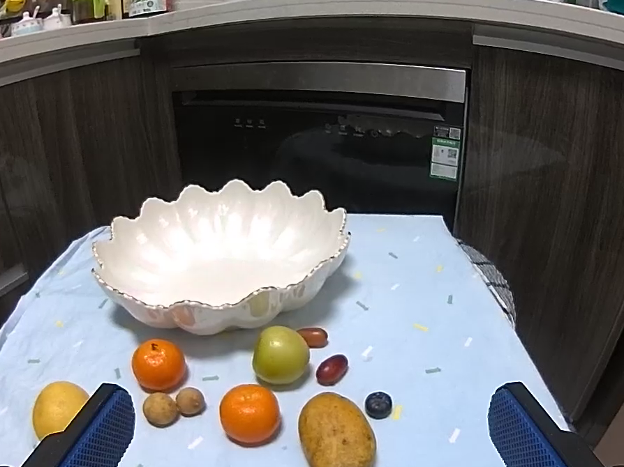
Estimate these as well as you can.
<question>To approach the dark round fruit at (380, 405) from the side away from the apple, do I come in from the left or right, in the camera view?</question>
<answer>Right</answer>
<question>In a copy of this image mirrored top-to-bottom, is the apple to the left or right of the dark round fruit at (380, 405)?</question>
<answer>Left</answer>
